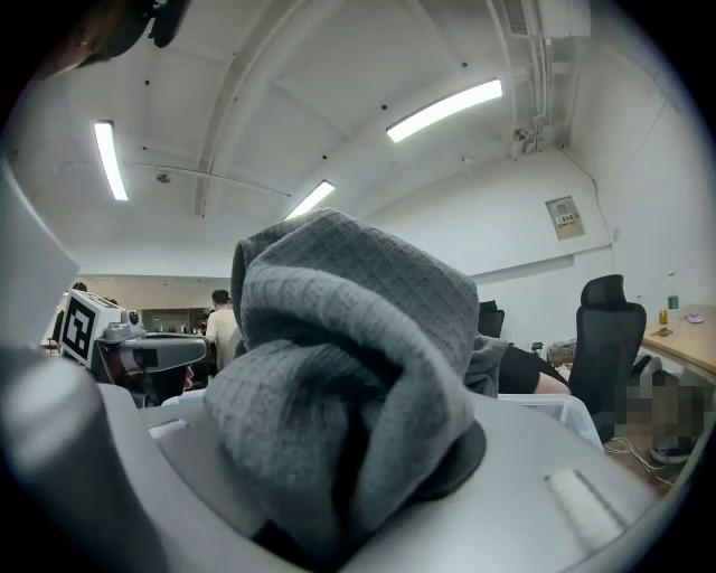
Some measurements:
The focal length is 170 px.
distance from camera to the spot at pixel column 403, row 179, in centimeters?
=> Approximately 242.1 cm.
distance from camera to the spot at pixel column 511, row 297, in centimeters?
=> Approximately 183.5 cm.
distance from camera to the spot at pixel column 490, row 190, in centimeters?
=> Approximately 187.2 cm.
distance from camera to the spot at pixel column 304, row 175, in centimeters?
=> Approximately 232.0 cm.
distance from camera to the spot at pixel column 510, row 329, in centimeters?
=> Approximately 183.6 cm.
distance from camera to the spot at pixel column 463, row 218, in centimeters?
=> Approximately 218.9 cm.
